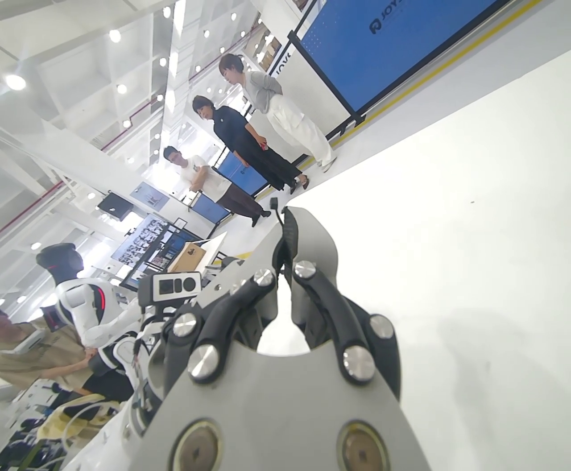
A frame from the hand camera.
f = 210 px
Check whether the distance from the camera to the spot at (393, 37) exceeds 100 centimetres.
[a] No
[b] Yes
[b]
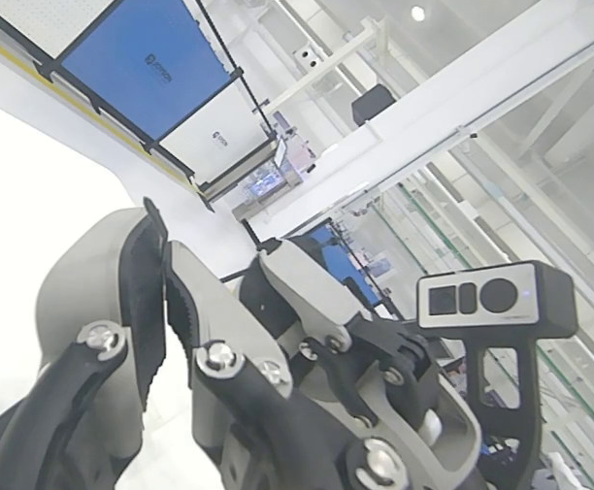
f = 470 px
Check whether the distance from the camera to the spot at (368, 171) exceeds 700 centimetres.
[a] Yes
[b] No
[b]
